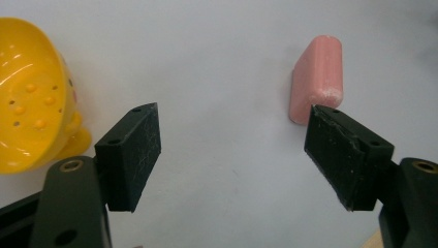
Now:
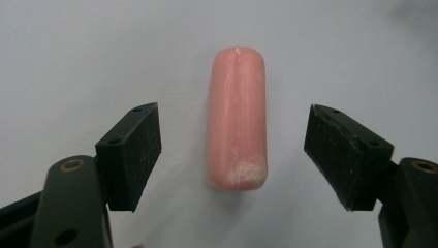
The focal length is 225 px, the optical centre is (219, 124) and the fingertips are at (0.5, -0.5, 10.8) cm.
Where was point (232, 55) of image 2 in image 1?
[324, 39]
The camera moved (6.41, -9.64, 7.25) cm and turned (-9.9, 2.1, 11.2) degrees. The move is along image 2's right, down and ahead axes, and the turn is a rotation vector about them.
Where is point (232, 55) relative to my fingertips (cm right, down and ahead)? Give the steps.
Same point in image 1: (324, 39)
Lens distortion: small
Corrected for the turn = (324, 39) rotated by (9.9, -2.1, -11.2) degrees = (300, -27)
Disparity in y = -27 - 55 = -82 px
Pixels from centre = -27 - 124 = -151 px
Depth = (focal length · move down - pixels from centre · move ahead) / disparity = (225 · (-9.64) - (-151) · 7.25) / (-82) = (-2169 - (-1094.75)) / (-82) = -1074.25 / (-82) = 13.1 cm
Right of the camera = (x - centre x) · depth / focal length = (232 - 219) · 13.1 / 225 = 0.8 cm
Down from the camera = (y - centre y) · depth / focal length = (55 - 124) · 13.1 / 225 = -4.0 cm
From the fingertips = (right, down, depth) - fingertips = (0.8, -4.0, 13.1) - (0.5, -0.5, 10.8) = (0.3, -3.5, 2.3) cm
Between the fingers? no
